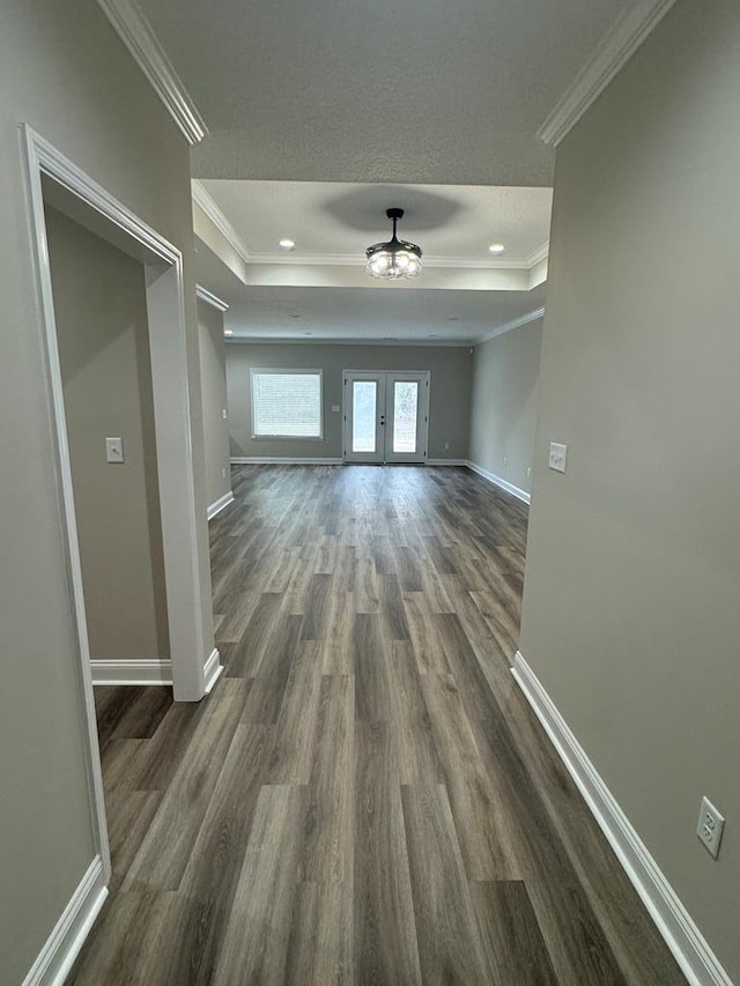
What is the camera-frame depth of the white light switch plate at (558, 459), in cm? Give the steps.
Edges: (558, 442), (556, 472)
Real span across the view: about 13.0 cm
Span in the image = sqrt((558 - 556)^2 + (472 - 442)^2) = 30 px
Focal length: about 460 px
Distance from the camera = focal length * real span / span in the image = 460 * 13.0 / 30 = 199.3 cm
